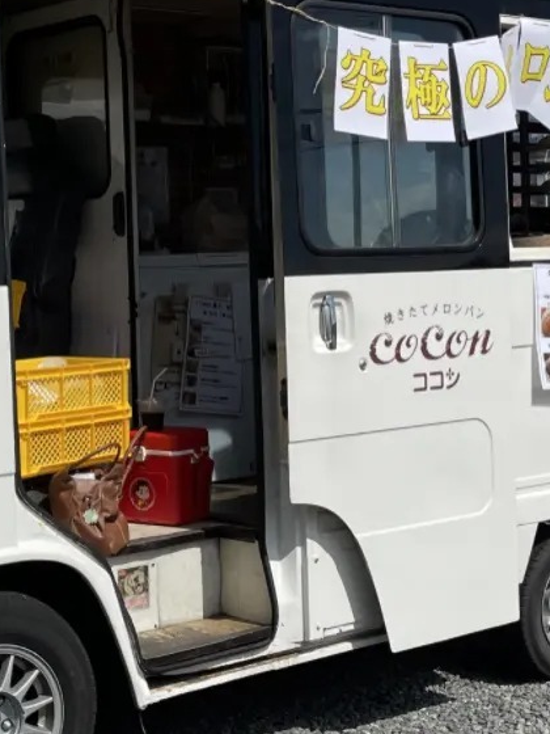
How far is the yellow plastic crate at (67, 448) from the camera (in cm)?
478.1
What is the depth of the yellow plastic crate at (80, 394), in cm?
477.0
